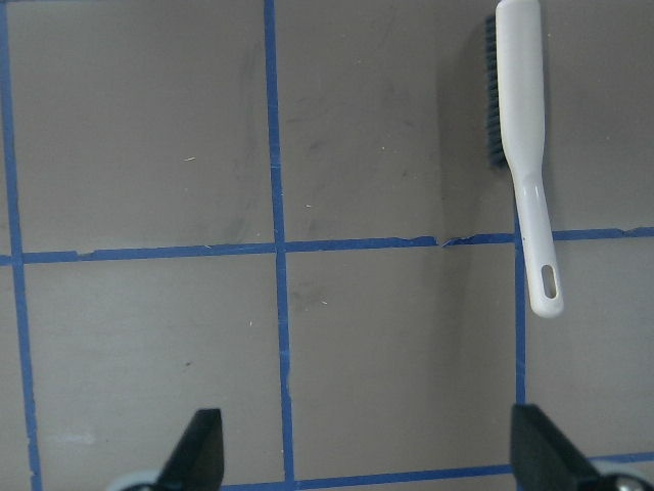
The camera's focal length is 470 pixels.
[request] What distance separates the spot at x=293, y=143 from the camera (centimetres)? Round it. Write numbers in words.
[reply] forty-five centimetres
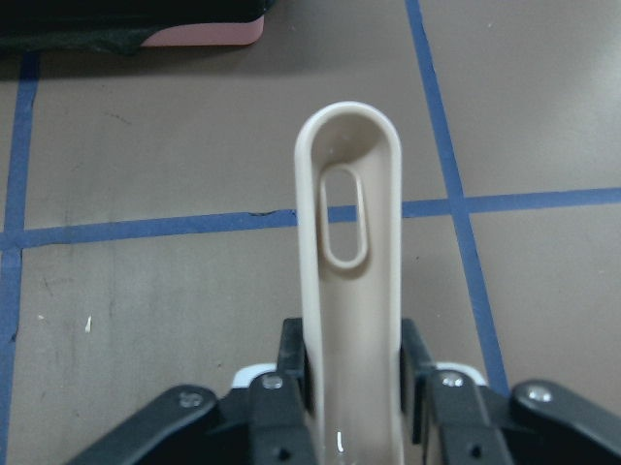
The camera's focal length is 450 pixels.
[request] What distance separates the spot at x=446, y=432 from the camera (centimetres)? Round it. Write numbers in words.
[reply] eight centimetres
